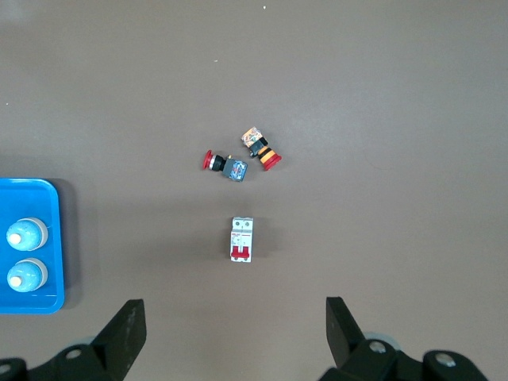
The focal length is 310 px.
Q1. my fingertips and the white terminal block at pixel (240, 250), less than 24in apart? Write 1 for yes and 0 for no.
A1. 1

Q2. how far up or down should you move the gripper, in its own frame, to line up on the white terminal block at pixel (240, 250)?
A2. 3.3in down

